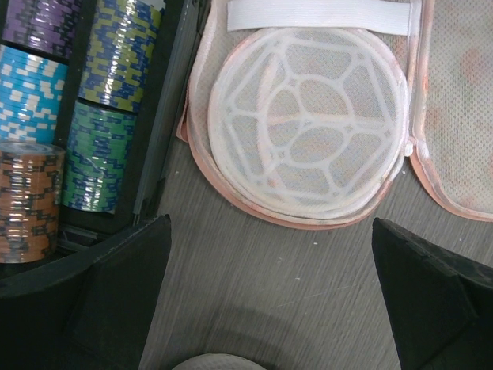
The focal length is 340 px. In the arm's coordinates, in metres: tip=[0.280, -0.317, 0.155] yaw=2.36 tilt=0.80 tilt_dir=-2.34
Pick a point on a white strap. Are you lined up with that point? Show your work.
White strap: pixel (326, 11)
Where the gripper would land if lowered straight down: (273, 192)
Offset right in the picture ≈ 0.037 m
Offset up in the picture ≈ 0.131 m
Picture right, in the arm's axes = (cos(yaw), sin(yaw)) = (cos(2.36), sin(2.36)) = (-0.710, 0.704)
Picture up, in the arm's axes = (-sin(yaw), cos(yaw)) = (-0.704, -0.710)
Move = offset right × picture right + offset up × picture up = 0.037 × (-0.710, 0.704) + 0.131 × (-0.704, -0.710) = (-0.118, -0.067) m
Goal = tip + move = (0.280, -0.317) + (-0.118, -0.067) = (0.162, -0.384) m
Distance to move = √((-0.118)² + (-0.067)²) = 0.136 m
Lined up (within 0.02 m)? 0.136 ≥ 0.02, so no
